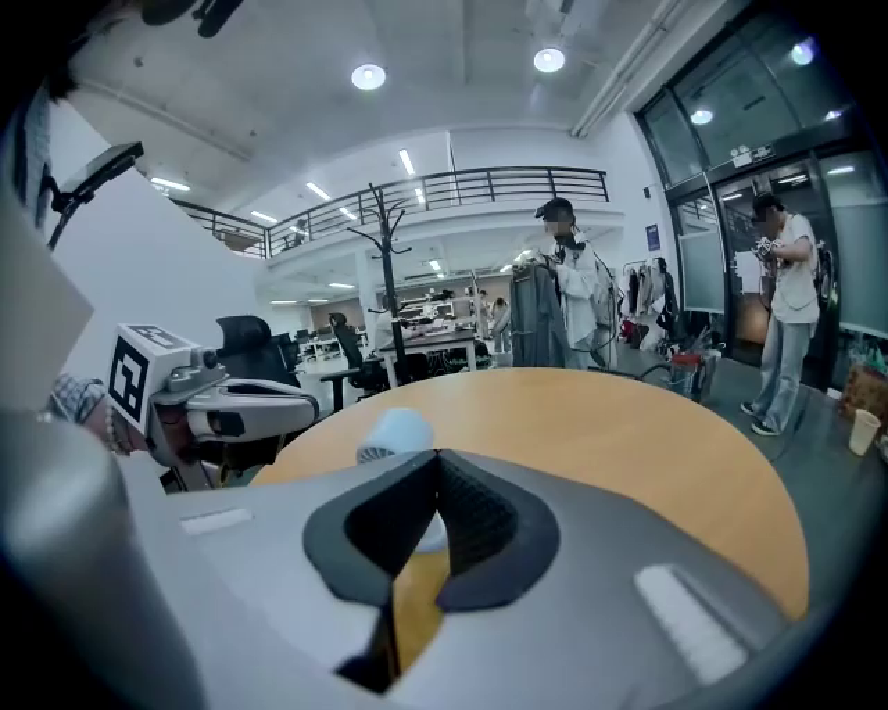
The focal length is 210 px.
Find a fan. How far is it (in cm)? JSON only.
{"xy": [391, 433], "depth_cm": 15.9}
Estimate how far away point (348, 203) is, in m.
3.494
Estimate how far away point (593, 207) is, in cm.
279.0
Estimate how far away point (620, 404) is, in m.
0.399
